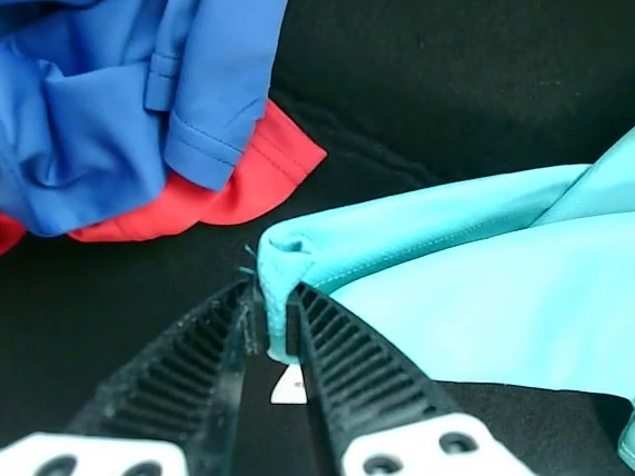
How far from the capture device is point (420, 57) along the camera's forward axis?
0.763 feet

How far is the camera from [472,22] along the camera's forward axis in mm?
228

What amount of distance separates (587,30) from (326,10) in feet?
0.384

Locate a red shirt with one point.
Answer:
(229, 188)

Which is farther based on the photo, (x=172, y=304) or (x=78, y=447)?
(x=172, y=304)

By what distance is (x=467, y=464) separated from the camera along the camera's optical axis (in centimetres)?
7.4

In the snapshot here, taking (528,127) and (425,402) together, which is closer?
(425,402)

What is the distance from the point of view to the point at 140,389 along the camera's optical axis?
89 mm

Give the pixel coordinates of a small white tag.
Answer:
(289, 385)

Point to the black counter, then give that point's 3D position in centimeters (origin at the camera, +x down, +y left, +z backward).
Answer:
[475, 72], at (-7.6, -7.2, -22.8)

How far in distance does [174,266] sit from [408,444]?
0.684 feet

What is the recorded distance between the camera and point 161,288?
0.875 ft

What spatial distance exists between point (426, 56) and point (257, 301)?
0.160 meters

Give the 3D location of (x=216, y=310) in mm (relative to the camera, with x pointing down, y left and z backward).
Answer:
(17, 23, -115)

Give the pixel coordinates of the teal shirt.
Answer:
(506, 283)

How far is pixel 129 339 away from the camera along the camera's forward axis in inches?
10.61

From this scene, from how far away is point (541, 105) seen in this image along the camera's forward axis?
0.718ft

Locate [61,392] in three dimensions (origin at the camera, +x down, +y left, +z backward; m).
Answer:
(0.084, 0.139, -0.280)

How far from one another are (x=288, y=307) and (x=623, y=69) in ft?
0.604

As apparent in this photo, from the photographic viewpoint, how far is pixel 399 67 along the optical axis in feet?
0.770

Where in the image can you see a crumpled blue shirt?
[107, 61]
